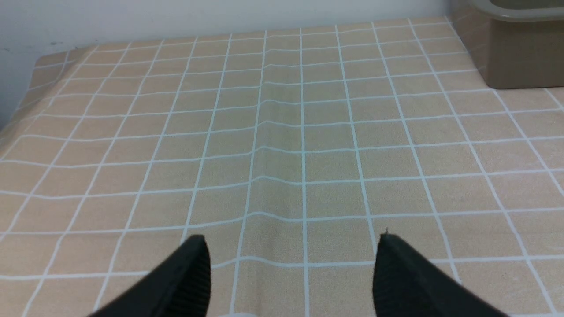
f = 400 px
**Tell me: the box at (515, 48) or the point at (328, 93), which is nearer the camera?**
box at (515, 48)

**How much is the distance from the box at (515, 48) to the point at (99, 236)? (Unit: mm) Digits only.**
386

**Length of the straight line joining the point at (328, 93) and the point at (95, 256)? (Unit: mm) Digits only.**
269

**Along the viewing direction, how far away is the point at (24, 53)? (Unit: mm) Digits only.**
598

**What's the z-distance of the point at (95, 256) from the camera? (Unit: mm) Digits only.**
295

